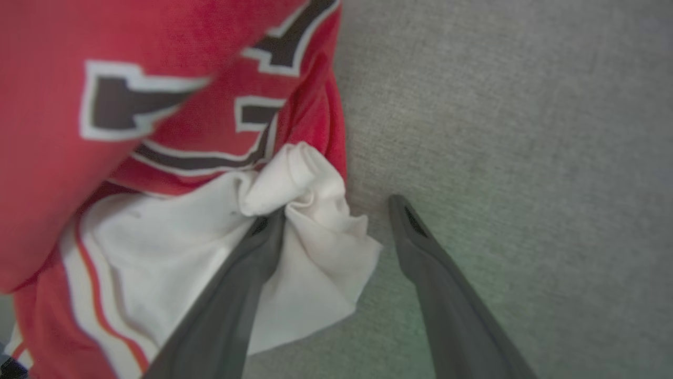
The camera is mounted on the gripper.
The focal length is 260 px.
Question: what depth is point column 557, row 115 at
(Unit: cm) Use a full sentence.
Answer: Looking through the camera, point column 557, row 115 is about 9.8 centimeters away.

Question: What distance separates point column 396, row 230 from the camera? (Unit: cm) Use a full sentence.
Answer: In camera coordinates, point column 396, row 230 has a depth of 9.0 centimeters.

Question: Compute the norm of the vector from point column 396, row 230 to point column 611, row 329. (Unit: cm) Use a full sentence.
Answer: Point column 396, row 230 and point column 611, row 329 are 10.0 centimeters apart.

Question: Tell me the distance from the viewpoint to point column 501, row 217. (Unit: cm) Use a full sentence.
Answer: By my estimate, point column 501, row 217 is 9.8 centimeters from the camera.

Question: Looking at this photo, what's the depth of point column 296, row 190? (Unit: cm) Use a full sentence.
Answer: Looking through the camera, point column 296, row 190 is about 8.3 centimeters away.

Question: Taking depth into account, what's the distance between point column 473, row 76 and point column 296, row 190? (Unit: cm) Use a full sentence.
Answer: The distance separating point column 473, row 76 and point column 296, row 190 is roughly 8.2 centimeters.

